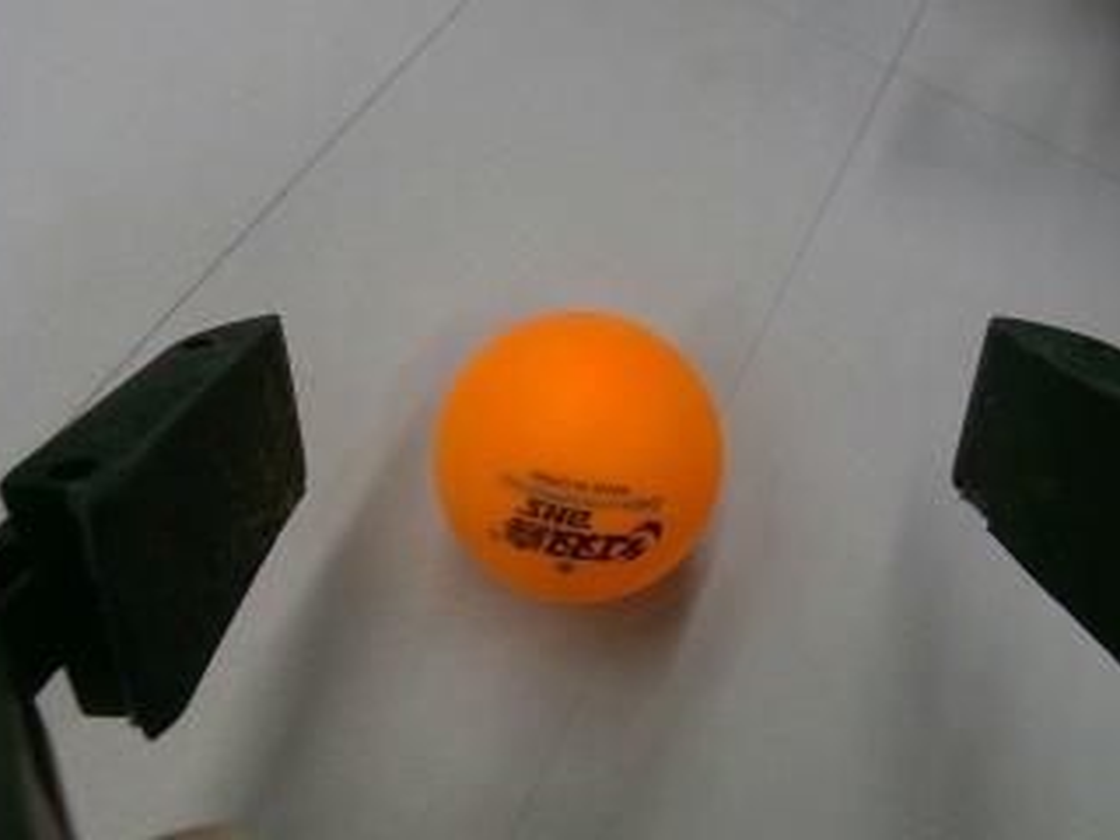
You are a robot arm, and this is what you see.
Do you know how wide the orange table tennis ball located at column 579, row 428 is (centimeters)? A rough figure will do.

4

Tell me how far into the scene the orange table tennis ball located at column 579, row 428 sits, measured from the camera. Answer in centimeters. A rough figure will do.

9

